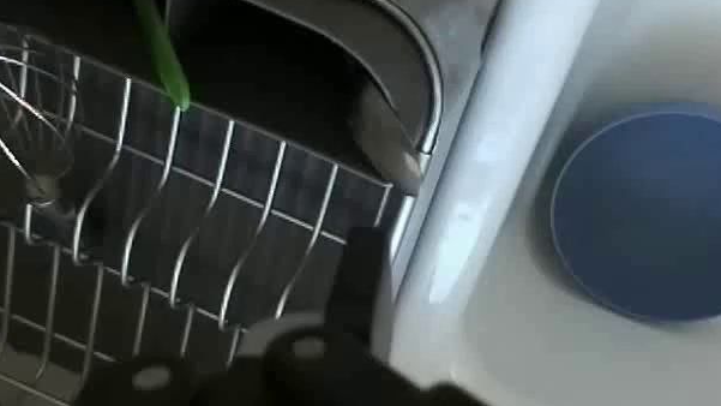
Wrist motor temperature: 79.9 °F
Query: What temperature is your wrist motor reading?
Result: My wrist motor is reading 79.9 °F.
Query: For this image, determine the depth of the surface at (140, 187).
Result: 50.7 centimeters
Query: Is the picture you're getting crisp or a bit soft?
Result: A bit soft and blurry
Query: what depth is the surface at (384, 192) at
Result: 45.4 centimeters
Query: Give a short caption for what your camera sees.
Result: Dish rack beside a white sink
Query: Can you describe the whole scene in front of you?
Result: I'm looking down at a metal wire dish rack on the left, with a whisk and something green in it. To the right is a white sink with a round blue dish inside. Dark, blurry gripper parts show along the bottom edge.
